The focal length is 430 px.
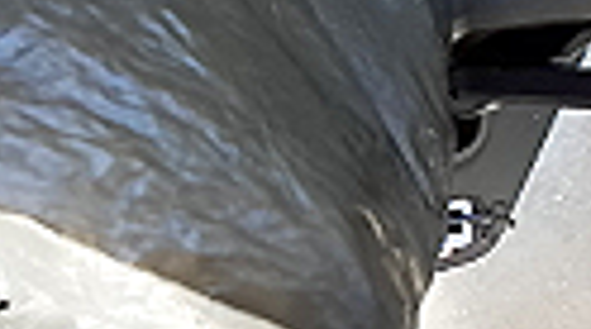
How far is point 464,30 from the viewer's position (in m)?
0.263

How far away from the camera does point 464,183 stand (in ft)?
1.650

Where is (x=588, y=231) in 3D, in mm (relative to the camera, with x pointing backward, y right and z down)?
(-1207, 771, 177)

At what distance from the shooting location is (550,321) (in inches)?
47.72

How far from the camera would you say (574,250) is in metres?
1.200

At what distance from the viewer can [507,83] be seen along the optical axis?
245mm

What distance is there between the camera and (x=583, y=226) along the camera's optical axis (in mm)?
1199

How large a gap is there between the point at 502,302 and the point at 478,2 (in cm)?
108.2

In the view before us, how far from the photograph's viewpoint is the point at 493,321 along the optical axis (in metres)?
1.138

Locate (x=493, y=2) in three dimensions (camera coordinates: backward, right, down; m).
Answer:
(-0.238, 0.105, -0.086)

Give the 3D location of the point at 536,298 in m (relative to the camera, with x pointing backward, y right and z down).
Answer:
(-1.179, 0.623, 0.348)

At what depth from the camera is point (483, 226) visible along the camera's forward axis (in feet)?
1.710

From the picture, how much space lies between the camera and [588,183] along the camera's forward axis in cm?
118.0
